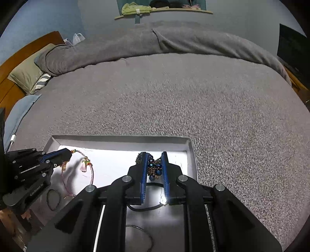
The spot at pixel 174,226 is how far from the camera (centimetres)? Round it. Answer in JSON.
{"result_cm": 10}

how much deeper in the frame is the spot at pixel 180,59 than the spot at pixel 160,148
Give it in centimetres. Round it. Answer in JSON.
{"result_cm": 23}

Give me the range from the camera to the spot at pixel 229,40. Give it in centimetres. Round it. Answer in JSON.
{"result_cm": 36}

what depth is the spot at pixel 142,187 at
Give it in centimetres. Round it. Answer in JSON.
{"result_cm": 7}

